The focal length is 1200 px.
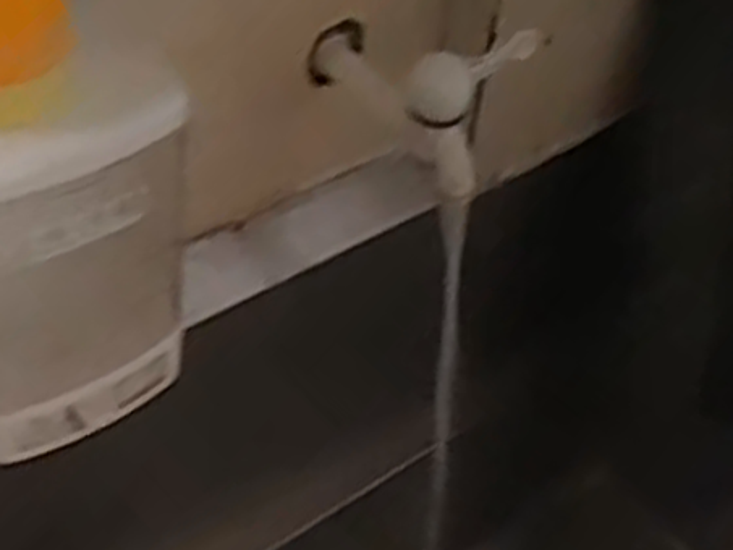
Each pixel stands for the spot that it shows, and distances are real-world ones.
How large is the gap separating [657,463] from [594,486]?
0.064 meters

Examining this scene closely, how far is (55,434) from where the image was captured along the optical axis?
1.843 ft

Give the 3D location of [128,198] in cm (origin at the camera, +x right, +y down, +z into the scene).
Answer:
(-9.5, -3.1, 47.8)

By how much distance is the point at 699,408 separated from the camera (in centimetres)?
101.7

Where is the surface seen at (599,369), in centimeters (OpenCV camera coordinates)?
(20.1, 8.1, 103.9)

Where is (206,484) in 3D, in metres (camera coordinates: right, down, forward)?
(-0.121, 0.158, 0.908)

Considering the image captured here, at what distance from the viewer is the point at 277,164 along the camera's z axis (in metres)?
0.718

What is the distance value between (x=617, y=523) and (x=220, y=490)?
384 mm

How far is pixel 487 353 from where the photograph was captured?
3.502ft

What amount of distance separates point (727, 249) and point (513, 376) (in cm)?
23.4

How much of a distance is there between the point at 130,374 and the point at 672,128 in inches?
18.06

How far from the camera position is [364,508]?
89.9 cm

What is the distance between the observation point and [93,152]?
44.8 cm

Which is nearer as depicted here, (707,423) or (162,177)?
(162,177)

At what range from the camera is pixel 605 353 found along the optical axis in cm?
102.8

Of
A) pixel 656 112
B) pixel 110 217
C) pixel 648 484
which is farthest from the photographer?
pixel 648 484

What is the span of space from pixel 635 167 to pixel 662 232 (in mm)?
68

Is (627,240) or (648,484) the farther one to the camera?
(648,484)

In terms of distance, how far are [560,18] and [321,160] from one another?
192 millimetres

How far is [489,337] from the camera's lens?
1.055m

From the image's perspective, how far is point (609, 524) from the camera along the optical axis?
1090mm

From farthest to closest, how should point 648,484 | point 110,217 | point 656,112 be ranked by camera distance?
point 648,484, point 656,112, point 110,217

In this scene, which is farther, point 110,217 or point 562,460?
point 562,460
